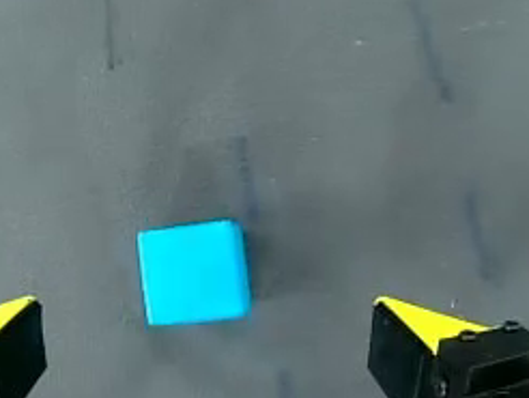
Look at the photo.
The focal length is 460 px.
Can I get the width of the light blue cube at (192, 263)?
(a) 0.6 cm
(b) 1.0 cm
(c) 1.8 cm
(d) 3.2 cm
(d) 3.2 cm
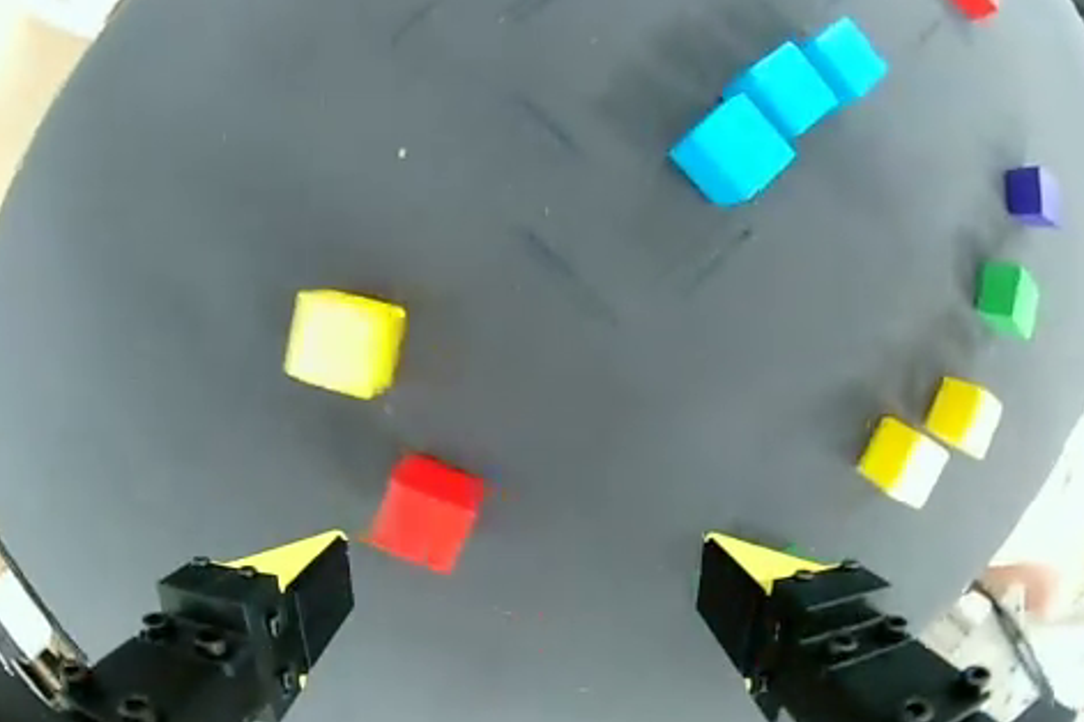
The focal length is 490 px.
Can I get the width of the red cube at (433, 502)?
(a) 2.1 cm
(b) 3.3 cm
(b) 3.3 cm
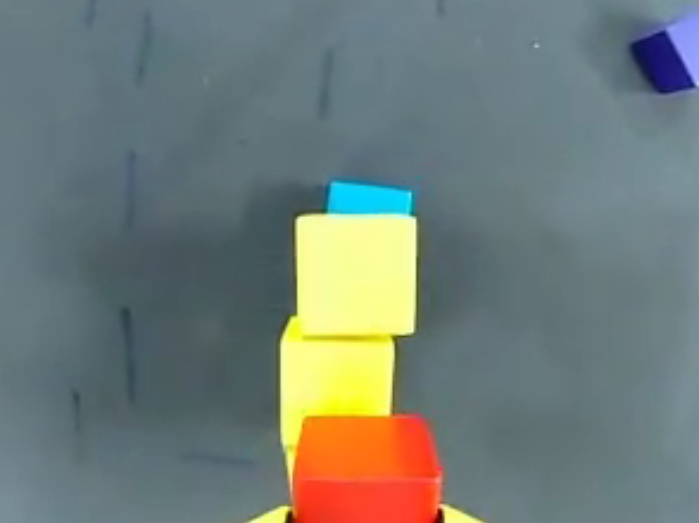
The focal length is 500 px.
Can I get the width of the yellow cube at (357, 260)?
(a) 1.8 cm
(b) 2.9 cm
(b) 2.9 cm
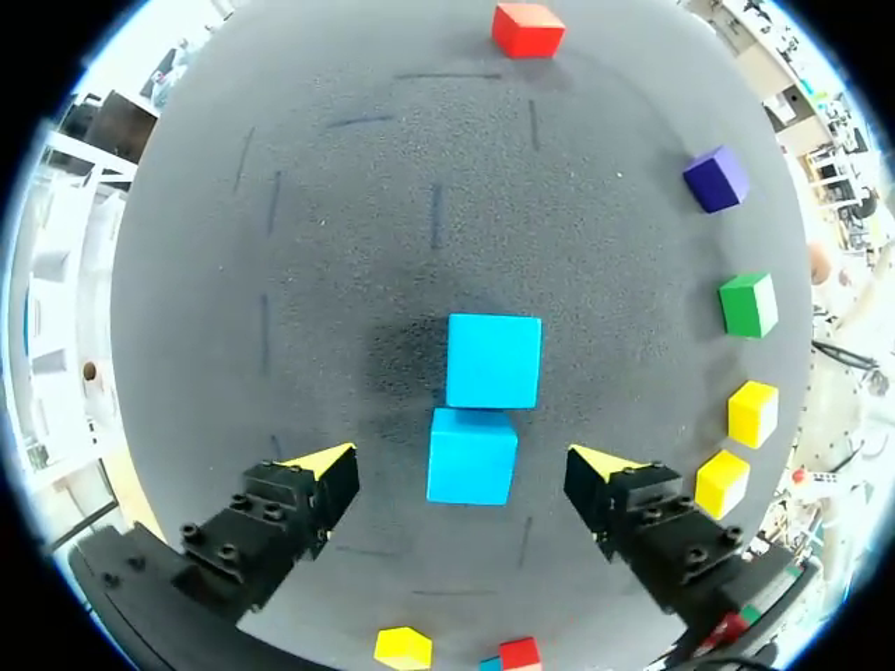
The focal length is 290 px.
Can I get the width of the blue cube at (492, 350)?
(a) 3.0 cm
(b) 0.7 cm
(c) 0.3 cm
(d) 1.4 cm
(a) 3.0 cm
